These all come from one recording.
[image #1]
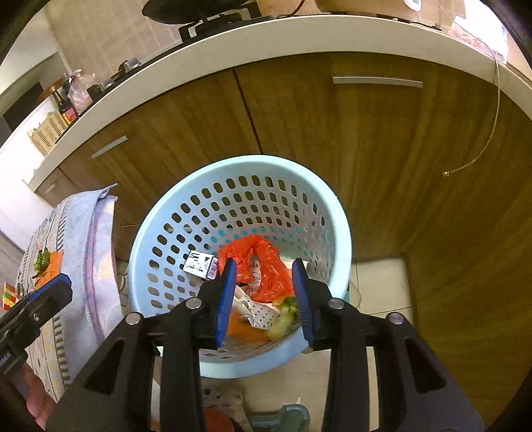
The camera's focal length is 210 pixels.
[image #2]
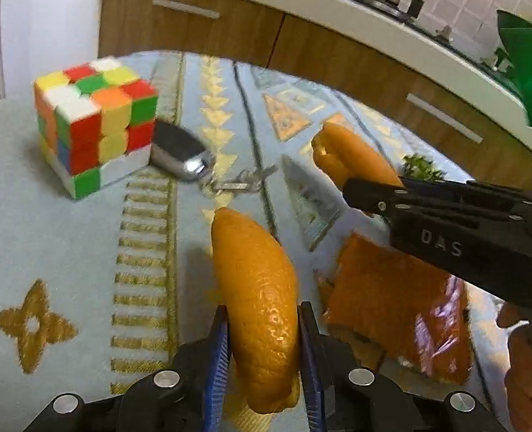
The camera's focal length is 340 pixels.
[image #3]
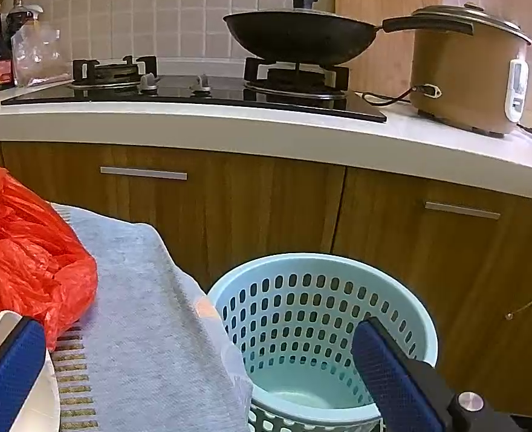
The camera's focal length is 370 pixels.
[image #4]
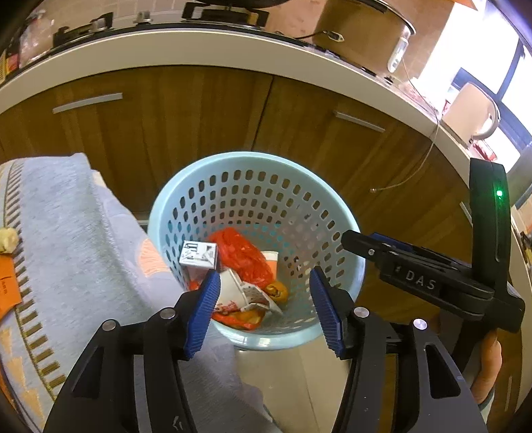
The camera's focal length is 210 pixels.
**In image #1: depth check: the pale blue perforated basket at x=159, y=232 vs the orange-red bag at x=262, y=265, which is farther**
The orange-red bag

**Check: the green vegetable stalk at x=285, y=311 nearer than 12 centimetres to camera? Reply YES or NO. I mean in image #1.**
NO

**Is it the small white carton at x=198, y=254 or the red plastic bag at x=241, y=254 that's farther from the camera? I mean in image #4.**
The red plastic bag

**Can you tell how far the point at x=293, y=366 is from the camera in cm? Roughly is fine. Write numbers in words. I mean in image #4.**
Sixty-eight centimetres

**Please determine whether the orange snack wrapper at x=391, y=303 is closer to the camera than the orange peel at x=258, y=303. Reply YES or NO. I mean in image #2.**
NO

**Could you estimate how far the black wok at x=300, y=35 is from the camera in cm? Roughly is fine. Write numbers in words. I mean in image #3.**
Fifty-eight centimetres

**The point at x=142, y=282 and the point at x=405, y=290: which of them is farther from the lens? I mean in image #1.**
The point at x=405, y=290

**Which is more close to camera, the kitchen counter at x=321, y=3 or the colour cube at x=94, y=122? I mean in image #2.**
The colour cube

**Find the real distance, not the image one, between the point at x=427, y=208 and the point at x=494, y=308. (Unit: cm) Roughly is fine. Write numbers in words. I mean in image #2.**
Sixteen centimetres

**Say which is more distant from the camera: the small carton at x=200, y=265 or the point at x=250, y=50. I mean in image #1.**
The small carton at x=200, y=265

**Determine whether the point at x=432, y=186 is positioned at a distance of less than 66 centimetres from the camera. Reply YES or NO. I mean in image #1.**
YES

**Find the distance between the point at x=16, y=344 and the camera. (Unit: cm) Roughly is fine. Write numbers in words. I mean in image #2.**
Ten centimetres

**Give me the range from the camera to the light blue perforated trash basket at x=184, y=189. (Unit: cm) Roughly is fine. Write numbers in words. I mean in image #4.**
Twenty-five centimetres

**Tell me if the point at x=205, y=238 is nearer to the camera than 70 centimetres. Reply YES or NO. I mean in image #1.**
YES

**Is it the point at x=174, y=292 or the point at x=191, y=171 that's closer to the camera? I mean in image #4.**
The point at x=174, y=292

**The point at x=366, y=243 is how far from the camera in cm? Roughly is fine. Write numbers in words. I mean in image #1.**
Fifty-eight centimetres

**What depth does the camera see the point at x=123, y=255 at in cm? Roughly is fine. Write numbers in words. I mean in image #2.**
Fifteen centimetres

